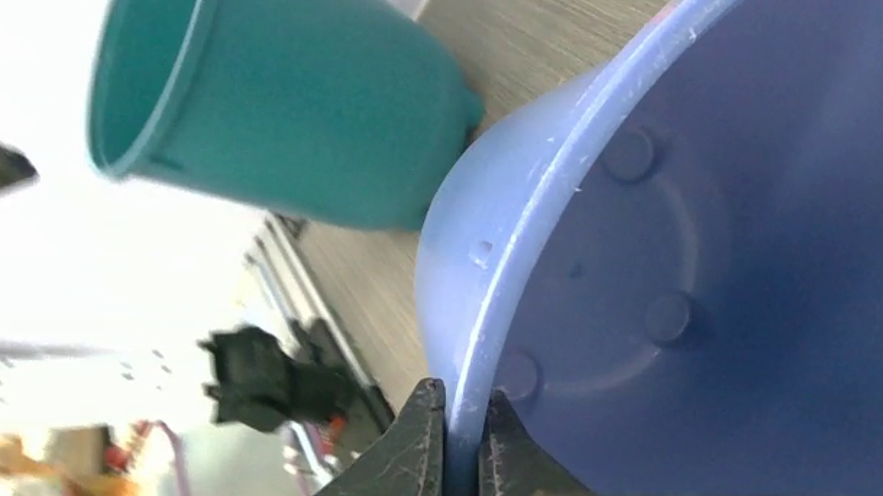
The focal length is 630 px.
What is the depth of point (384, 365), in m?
0.64
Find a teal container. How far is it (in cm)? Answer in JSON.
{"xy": [287, 103], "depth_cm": 44.8}
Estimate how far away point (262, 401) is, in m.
0.57
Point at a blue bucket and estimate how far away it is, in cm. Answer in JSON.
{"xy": [759, 255], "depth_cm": 20.5}
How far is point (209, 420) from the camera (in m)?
0.56
